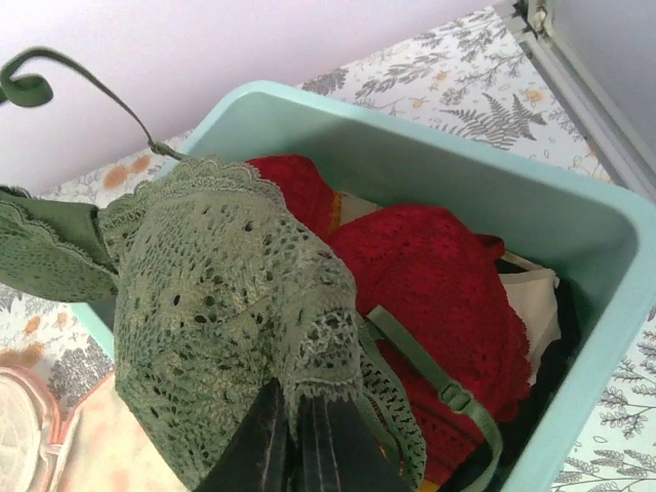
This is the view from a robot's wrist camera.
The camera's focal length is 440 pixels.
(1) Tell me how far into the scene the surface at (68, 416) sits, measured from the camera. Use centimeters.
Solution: 41.0 centimeters
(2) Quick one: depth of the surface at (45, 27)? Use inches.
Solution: 16.8 inches
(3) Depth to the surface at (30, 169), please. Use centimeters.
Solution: 58.0 centimeters
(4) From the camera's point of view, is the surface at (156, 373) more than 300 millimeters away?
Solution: No
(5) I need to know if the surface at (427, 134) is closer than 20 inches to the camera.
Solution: Yes
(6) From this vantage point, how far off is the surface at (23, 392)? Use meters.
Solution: 0.401 meters
